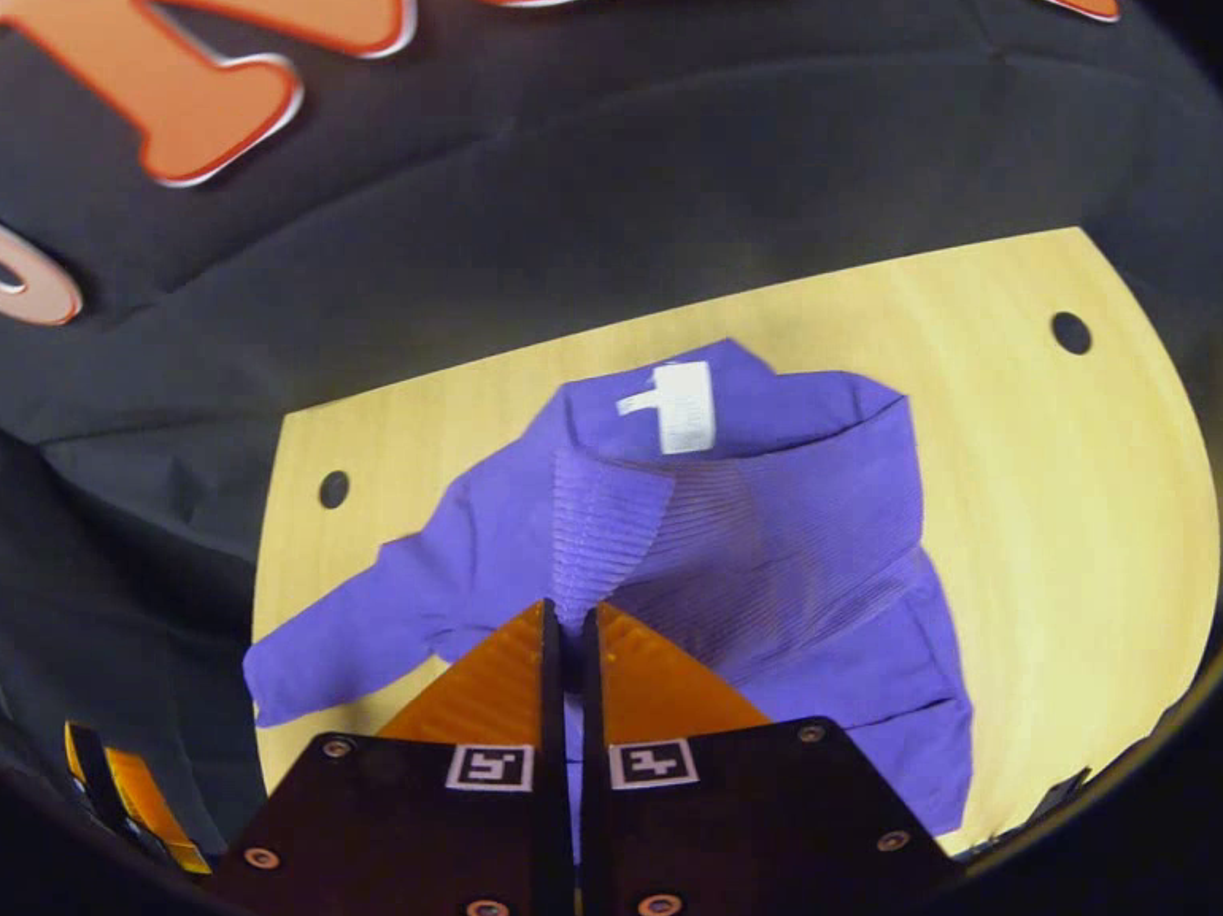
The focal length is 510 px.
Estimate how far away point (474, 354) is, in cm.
55.3
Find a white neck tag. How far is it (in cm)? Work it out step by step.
Pixel: (680, 404)
Opposite edges: (620, 413), (713, 406)
Span in pixels = √((713 − 620)² + (413 − 406)²) = 93 px
Actual span ≈ 8.6 cm
Distance from the camera = focal length × actual span / span in pixels = 510 × 8.6 / 93 = 47.2 cm
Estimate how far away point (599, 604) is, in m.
0.131
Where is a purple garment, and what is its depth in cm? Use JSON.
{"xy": [787, 572], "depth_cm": 30.3}
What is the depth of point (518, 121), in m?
0.236
